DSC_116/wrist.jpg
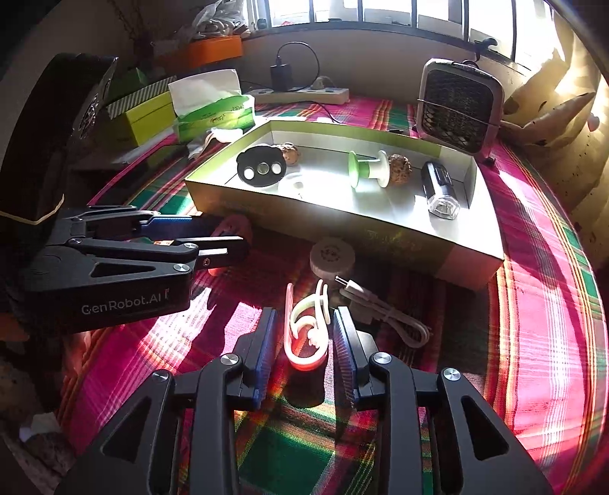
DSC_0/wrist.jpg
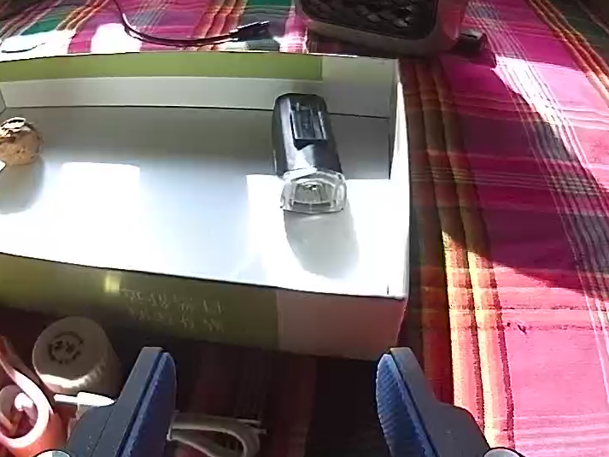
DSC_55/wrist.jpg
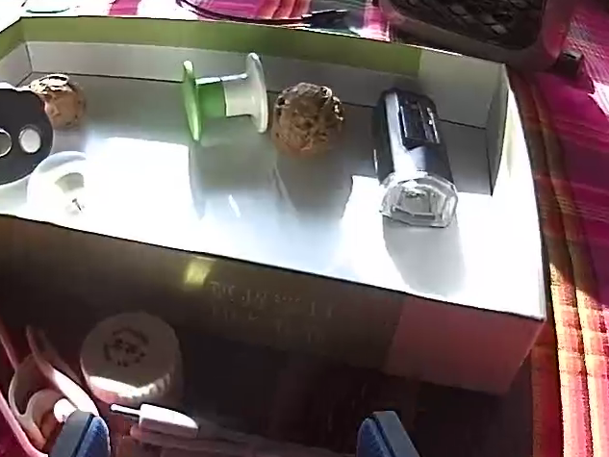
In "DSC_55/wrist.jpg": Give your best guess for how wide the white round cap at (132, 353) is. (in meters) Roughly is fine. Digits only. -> 0.03
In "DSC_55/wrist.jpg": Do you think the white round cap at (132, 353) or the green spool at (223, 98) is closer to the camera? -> white round cap
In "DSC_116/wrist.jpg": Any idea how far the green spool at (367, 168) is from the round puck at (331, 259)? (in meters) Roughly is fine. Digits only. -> 0.09
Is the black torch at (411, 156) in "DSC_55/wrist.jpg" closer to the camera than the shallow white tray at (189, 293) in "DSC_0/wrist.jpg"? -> no
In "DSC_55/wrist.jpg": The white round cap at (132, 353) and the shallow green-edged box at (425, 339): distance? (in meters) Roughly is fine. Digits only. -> 0.08
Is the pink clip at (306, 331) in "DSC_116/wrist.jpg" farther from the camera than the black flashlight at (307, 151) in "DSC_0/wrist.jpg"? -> no
